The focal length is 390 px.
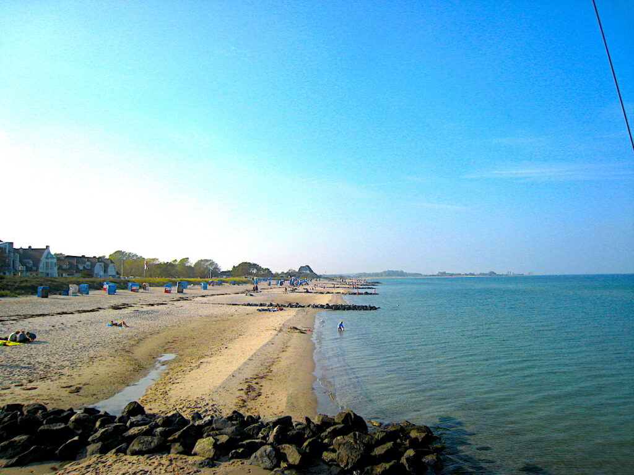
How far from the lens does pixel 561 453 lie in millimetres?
8359

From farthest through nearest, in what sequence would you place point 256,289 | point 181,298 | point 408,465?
point 256,289
point 181,298
point 408,465

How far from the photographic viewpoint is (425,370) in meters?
15.1

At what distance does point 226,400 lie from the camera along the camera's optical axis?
1044 centimetres

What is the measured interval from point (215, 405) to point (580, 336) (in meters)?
24.8

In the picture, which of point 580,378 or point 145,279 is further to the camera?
point 145,279

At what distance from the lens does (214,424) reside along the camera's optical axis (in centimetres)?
799

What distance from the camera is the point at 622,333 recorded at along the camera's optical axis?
26422 mm

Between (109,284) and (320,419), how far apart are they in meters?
47.2

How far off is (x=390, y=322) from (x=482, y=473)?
24.5 metres

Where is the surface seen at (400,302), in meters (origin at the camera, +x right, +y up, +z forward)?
(12.78, -9.85, 58.75)

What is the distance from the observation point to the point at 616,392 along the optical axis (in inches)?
514

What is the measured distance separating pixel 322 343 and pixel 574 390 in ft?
39.4

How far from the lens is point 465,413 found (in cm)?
1045

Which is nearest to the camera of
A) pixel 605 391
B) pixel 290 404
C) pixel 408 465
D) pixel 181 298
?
pixel 408 465

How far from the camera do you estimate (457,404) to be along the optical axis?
11180 millimetres

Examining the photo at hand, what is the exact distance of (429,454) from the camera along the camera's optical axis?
7562mm

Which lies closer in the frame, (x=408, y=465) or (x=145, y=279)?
(x=408, y=465)

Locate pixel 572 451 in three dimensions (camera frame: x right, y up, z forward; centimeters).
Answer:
(563, -473, 850)

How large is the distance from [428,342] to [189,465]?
1695 centimetres

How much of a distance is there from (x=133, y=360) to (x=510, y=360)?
15849 mm

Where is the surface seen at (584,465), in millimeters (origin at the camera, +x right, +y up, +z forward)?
(5491, -4679, 7910)

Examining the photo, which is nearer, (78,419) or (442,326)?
(78,419)
